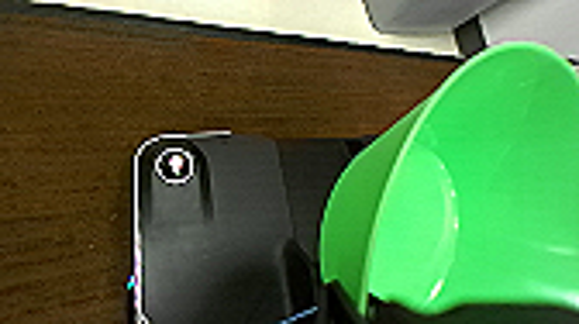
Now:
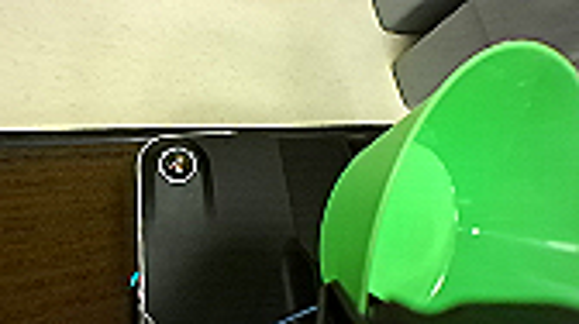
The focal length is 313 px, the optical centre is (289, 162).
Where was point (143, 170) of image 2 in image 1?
[139, 170]
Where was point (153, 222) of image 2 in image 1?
[150, 222]
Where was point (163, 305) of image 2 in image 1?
[160, 306]
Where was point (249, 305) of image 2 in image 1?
[247, 305]
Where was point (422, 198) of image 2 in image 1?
[419, 195]
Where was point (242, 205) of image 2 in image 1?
[240, 205]
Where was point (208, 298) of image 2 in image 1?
[205, 298]
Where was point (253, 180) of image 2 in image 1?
[250, 180]
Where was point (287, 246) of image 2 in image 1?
[285, 246]
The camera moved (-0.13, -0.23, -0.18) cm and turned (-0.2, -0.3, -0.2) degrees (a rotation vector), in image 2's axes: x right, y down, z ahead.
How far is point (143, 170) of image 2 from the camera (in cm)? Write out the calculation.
Same point in image 1: (139, 170)
Lens distortion: small
Corrected for the turn = (139, 170) rotated by (0.2, 0.3, 0.2) degrees = (141, 168)
Shift in x = 141 - 143 = -2 px, too small to triangulate
Depth ≈ 44.9 cm
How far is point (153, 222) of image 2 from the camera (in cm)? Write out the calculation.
Same point in image 1: (150, 222)
Lens distortion: small
Corrected for the turn = (150, 222) rotated by (0.2, 0.3, 0.2) degrees = (152, 220)
Shift in y = 220 - 222 = -2 px, too small to triangulate
Depth ≈ 43.4 cm
